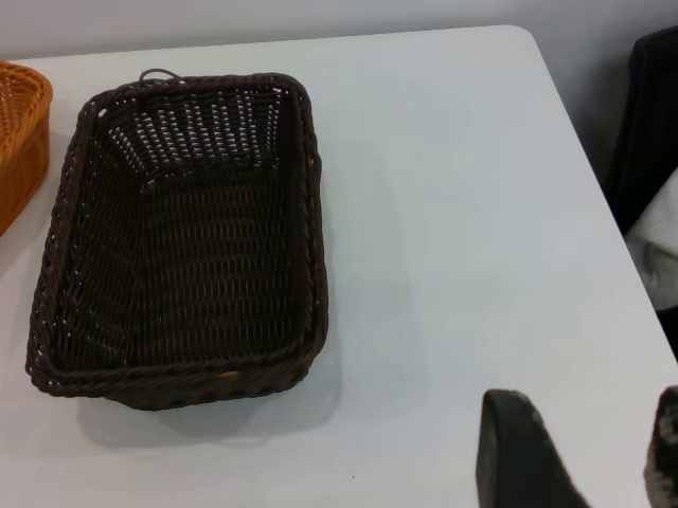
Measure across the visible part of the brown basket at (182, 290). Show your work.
Real size: about 20.8 cm
Edges: (47, 240), (322, 242)
Size in pixels = sqrt((322 - 47)^2 + (242 - 240)^2) = 275 px
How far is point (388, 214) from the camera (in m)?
0.615
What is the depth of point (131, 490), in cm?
47.0
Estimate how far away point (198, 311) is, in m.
0.550
